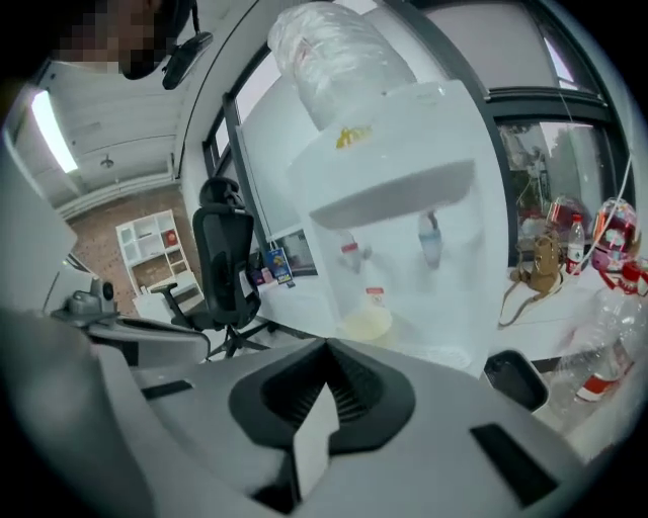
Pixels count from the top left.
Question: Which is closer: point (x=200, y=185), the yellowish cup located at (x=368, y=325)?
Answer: The yellowish cup located at (x=368, y=325).

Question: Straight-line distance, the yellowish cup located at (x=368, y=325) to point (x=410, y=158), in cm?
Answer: 24.7 centimeters.

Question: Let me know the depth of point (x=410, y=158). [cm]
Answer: 14.3 centimeters.

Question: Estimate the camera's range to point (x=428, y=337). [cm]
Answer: 23.9 centimeters.

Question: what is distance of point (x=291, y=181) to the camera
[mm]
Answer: 262 millimeters.

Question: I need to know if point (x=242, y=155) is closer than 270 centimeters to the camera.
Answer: Yes.

